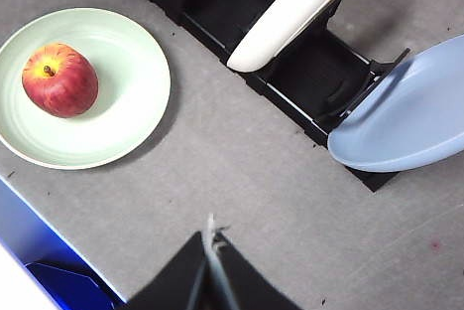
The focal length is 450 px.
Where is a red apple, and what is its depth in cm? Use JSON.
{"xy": [60, 79], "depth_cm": 44.3}
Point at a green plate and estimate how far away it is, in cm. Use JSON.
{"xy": [123, 88], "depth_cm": 51.5}
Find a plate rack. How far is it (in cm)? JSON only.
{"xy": [221, 3], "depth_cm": 55.6}
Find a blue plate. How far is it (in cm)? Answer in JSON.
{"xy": [439, 102], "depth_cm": 43.1}
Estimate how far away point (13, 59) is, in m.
0.51
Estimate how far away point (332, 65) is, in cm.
53.1
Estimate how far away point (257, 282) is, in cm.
9.7
